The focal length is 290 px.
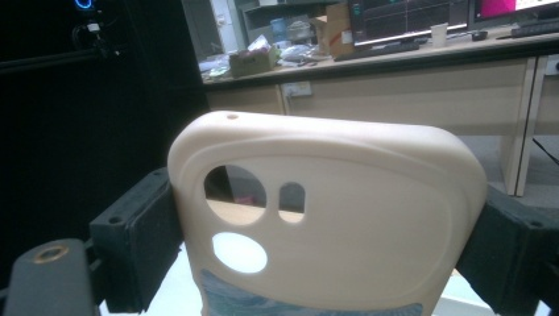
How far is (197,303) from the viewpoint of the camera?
38.5 cm

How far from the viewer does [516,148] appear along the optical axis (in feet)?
4.262

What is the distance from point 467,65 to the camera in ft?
4.145

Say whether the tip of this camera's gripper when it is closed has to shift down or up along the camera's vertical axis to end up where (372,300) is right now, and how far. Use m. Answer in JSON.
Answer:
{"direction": "down", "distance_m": 0.035}

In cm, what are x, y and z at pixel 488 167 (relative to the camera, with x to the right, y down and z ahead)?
(120.8, 5.5, 164.4)

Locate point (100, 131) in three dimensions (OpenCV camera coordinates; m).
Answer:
(-0.785, -0.120, 1.251)

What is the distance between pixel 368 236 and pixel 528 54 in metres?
1.487

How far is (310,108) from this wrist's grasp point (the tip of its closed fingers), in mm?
1642

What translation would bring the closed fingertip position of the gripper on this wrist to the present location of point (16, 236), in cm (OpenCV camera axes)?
(-82.2, 23.5, 76.8)

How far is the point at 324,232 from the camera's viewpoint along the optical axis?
0.256ft

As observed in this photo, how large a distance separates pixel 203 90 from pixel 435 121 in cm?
116.5

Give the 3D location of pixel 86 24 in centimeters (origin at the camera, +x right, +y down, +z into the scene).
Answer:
(-84.9, -59.0, 124.9)

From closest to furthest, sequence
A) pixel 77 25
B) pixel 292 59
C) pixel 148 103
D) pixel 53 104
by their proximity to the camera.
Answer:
pixel 53 104, pixel 77 25, pixel 148 103, pixel 292 59

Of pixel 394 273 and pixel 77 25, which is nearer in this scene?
pixel 394 273

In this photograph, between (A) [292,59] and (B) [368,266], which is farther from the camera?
(A) [292,59]

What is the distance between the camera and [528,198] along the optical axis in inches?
53.36

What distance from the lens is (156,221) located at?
0.074 meters

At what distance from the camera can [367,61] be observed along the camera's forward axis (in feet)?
4.708

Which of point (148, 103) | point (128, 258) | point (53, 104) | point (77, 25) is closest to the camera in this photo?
point (128, 258)

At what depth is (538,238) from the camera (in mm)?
63

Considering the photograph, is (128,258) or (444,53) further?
(444,53)

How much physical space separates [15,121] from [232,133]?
48.89 inches

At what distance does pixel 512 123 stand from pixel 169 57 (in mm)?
1623

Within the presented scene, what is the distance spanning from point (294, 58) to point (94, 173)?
1249mm

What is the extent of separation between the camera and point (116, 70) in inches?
53.32

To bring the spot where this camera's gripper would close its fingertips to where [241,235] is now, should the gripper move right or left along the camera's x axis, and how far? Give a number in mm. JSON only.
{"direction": "left", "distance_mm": 20}
